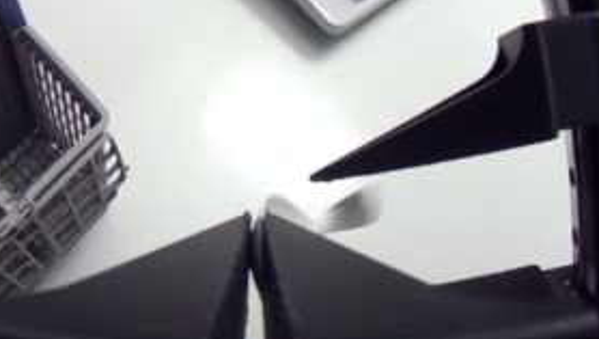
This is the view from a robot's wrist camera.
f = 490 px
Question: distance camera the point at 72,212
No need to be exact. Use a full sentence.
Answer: In this image, the depth of the point at 72,212 is roughly 9 inches.

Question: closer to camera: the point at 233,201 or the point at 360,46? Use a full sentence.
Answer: Measured from the camera, the closer of the point at 233,201 and the point at 360,46 is the point at 233,201.

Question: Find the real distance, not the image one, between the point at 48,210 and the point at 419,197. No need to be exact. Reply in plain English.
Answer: Straight-line distance, the point at 48,210 to the point at 419,197: 10 inches.

